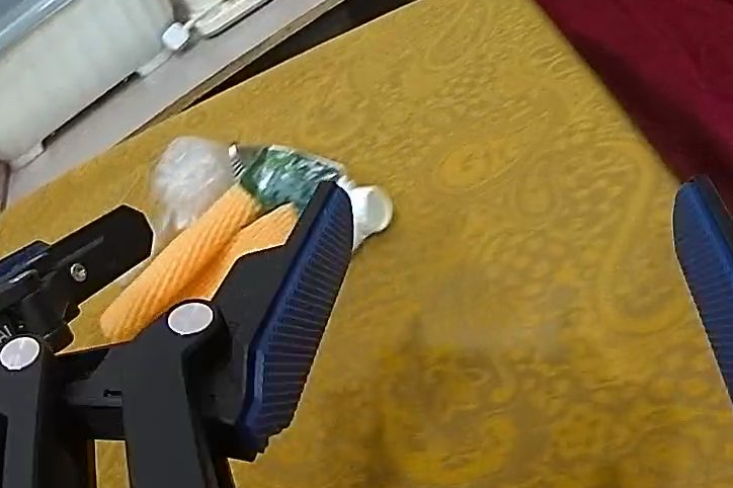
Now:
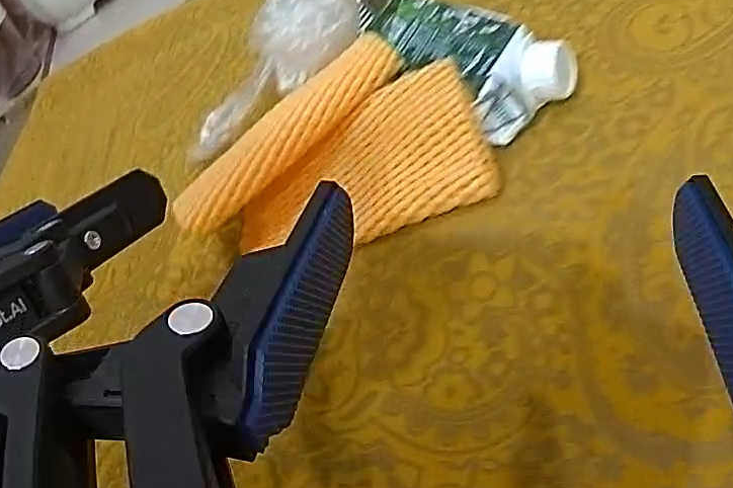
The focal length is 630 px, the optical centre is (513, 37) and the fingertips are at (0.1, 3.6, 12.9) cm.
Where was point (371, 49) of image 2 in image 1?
[235, 197]
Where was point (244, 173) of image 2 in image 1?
[158, 290]
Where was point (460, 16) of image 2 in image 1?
[309, 165]
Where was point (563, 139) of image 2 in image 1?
[378, 263]
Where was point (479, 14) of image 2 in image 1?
[323, 163]
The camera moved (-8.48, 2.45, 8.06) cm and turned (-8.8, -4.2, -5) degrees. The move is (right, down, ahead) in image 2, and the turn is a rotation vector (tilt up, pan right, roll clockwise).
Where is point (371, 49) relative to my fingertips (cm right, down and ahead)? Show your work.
In image 1: (235, 197)
Lens distortion: too large to triangulate
Estimated depth ≈ 30.2 cm
Right of the camera ≈ -7.0 cm
Down from the camera ≈ 0.6 cm
Offset = (right, down, depth) - fingertips = (-7.0, 0.6, 30.2) - (0.1, 3.6, 12.9) = (-7.1, -3.0, 17.3) cm
Would closing now pinch that exact spot? no
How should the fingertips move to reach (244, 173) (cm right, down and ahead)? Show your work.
In image 1: (158, 290)
Lens distortion: too large to triangulate
Estimated depth ≈ 26.4 cm
Right of the camera ≈ -12.3 cm
Down from the camera ≈ 6.2 cm
Offset = (right, down, depth) - fingertips = (-12.3, 6.2, 26.4) - (0.1, 3.6, 12.9) = (-12.4, 2.6, 13.5) cm
Would closing now pinch that exact spot? no
